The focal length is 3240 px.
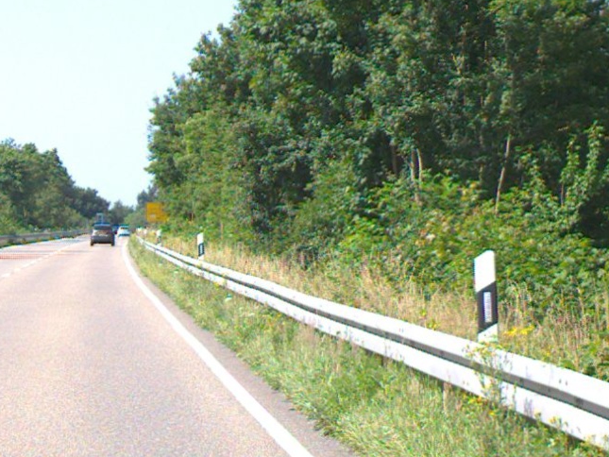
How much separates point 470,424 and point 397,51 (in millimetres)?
39340

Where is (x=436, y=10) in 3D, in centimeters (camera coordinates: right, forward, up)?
(230, 5662, 376)

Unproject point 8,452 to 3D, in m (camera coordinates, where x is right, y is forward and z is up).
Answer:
(-1.96, 21.32, -1.47)

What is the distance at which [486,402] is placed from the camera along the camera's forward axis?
66.0ft

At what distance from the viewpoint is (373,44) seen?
64.8 metres

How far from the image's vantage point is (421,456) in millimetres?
18740

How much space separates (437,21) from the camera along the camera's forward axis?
56.2m

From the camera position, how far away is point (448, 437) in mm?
18255

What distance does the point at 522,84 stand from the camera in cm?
5606

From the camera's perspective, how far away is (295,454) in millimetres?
21383

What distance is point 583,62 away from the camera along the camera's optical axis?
5738cm

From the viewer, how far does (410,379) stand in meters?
22.8

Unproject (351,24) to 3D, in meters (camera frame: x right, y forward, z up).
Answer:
(0.92, 64.08, 4.02)
